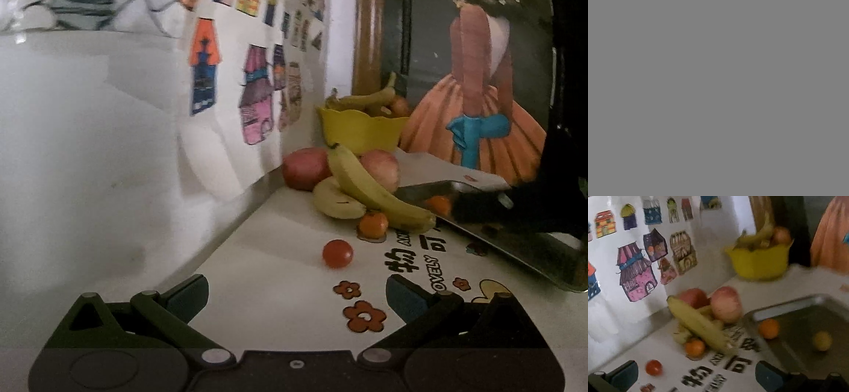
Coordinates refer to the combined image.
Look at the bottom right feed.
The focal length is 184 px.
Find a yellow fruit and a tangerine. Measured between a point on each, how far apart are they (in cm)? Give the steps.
Yellow fruit: at (821, 341), depth: about 21.2 cm
Tangerine: at (769, 328), depth: about 27.0 cm
Gap in the image plane: about 6.4 cm
Depth gap = 27.0 - 21.2 = 5.8 cm
Straight-line distance = sqrt(gap in the image plane^2 + depth gap^2) = sqrt(6.4^2 + 5.8^2) = 8.6 cm
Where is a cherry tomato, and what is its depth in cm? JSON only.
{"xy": [653, 367], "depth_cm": 25.9}
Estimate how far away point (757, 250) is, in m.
0.429
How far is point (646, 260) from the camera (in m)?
0.355
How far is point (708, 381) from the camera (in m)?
0.237
